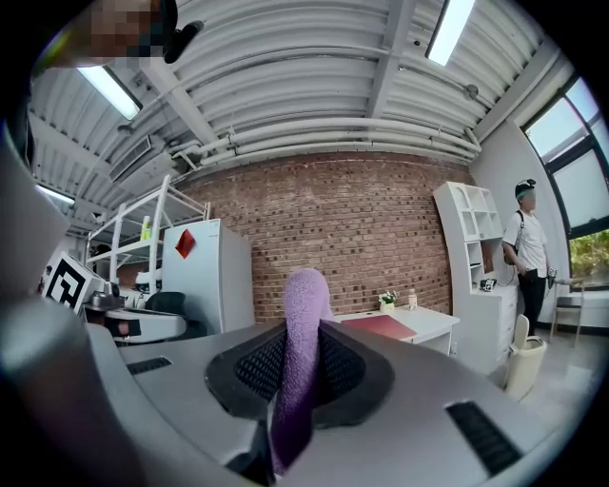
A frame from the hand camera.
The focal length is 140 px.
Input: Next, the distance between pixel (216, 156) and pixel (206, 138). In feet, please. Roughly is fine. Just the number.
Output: 1
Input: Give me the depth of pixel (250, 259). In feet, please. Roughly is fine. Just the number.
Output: 4
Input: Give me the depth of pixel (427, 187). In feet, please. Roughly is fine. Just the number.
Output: 5
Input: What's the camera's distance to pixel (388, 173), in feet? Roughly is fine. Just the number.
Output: 5
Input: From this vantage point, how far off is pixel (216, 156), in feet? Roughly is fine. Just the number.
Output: 4
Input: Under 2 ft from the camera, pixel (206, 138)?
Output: No
